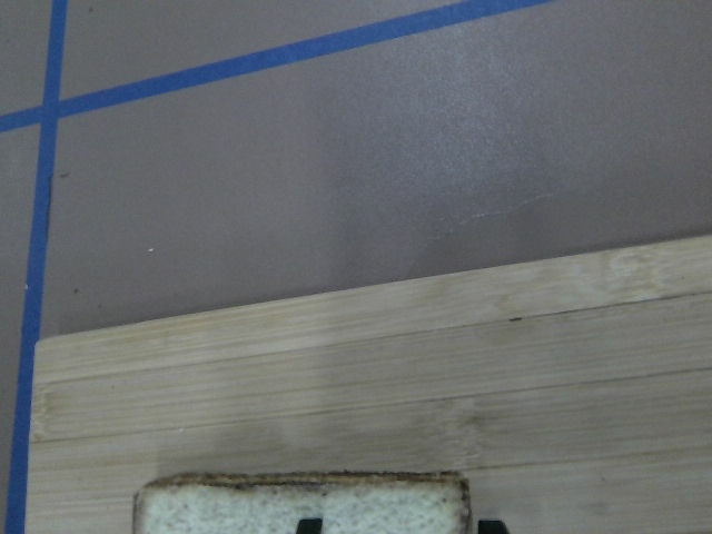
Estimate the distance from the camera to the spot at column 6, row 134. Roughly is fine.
Roughly 276 mm from the viewpoint.
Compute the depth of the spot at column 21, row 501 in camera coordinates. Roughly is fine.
It's 219 mm away.
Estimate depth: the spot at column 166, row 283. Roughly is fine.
229 mm from the camera.
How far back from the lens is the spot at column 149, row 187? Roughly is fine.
244 mm or so.
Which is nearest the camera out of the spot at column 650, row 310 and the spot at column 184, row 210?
Pretty sure it's the spot at column 650, row 310.
